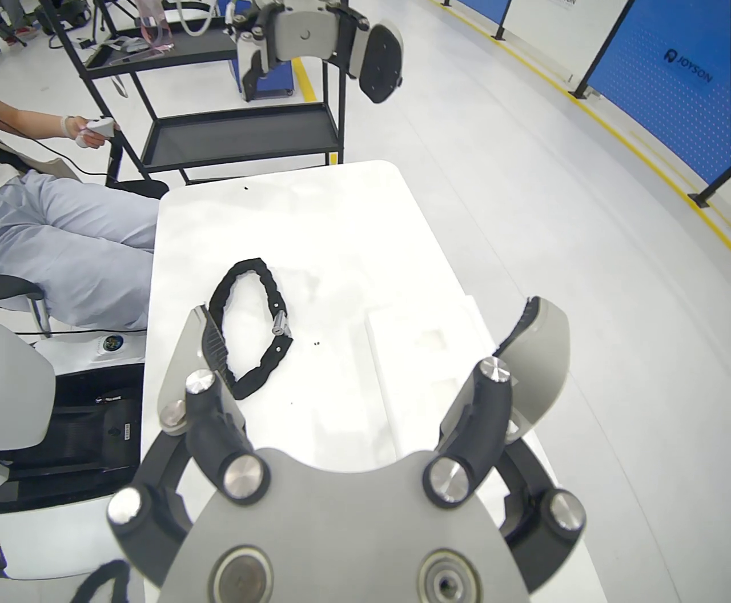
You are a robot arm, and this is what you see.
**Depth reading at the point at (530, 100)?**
2.25 m.

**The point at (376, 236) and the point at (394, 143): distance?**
1.45 m.

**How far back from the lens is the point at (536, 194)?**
1.63 m.

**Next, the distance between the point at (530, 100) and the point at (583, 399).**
2.47 m.

